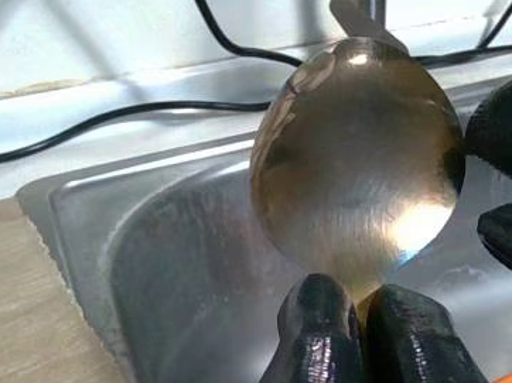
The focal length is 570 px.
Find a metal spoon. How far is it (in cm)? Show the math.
Pixel: (358, 168)
Opposite edges: (275, 243), (436, 82)
Size in the image = √((436 - 275)² + (243 - 82)²) = 228 px
Real size ≈ 4.8 cm
Depth = focal length · real size / size in the image = 570 · 4.8 / 228 = 12.0 cm
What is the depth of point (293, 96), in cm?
12.3
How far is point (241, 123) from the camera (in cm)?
43.1
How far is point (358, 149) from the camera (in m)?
0.116
